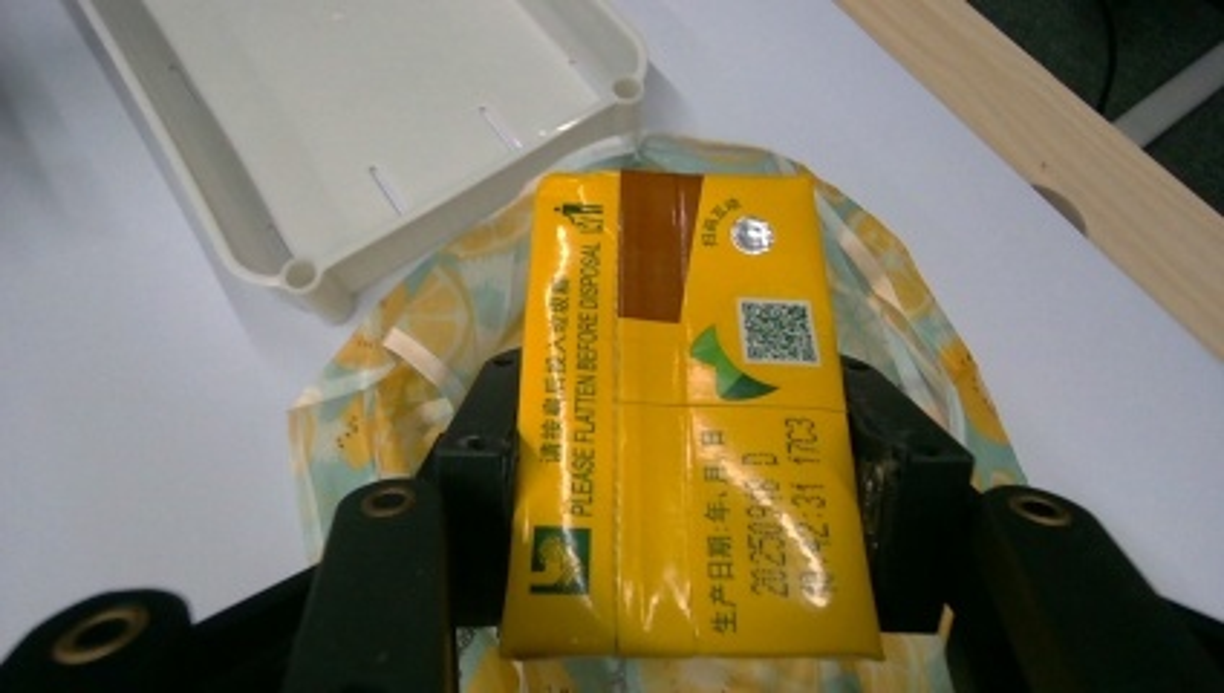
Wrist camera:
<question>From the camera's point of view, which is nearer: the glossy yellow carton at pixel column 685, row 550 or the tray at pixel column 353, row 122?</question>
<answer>glossy yellow carton</answer>
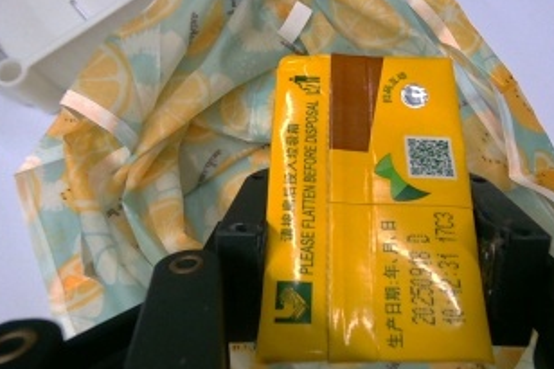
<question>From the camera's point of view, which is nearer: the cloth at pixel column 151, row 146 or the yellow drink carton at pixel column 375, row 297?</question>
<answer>yellow drink carton</answer>
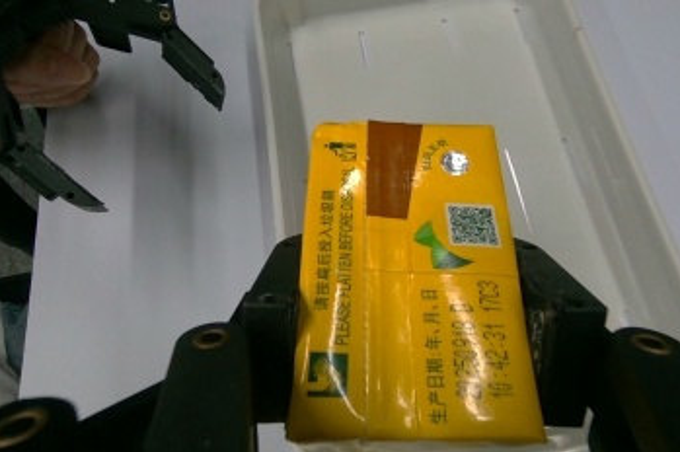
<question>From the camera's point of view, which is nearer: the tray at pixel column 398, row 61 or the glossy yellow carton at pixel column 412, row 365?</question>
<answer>glossy yellow carton</answer>
